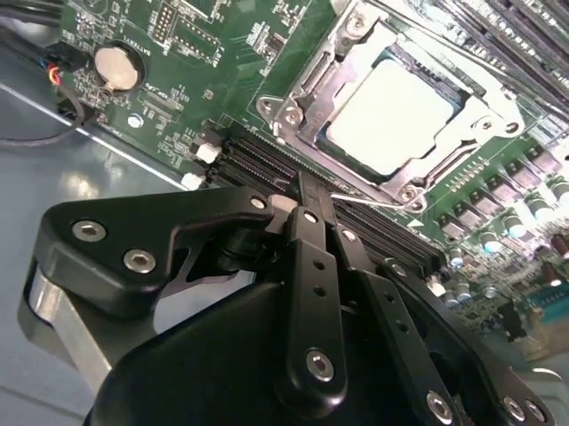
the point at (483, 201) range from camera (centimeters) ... 17.3
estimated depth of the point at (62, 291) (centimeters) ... 7.0
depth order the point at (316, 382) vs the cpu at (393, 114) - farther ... cpu at (393, 114)
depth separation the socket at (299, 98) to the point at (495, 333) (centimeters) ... 7.9
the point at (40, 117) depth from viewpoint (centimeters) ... 17.4
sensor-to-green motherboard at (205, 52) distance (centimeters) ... 15.6
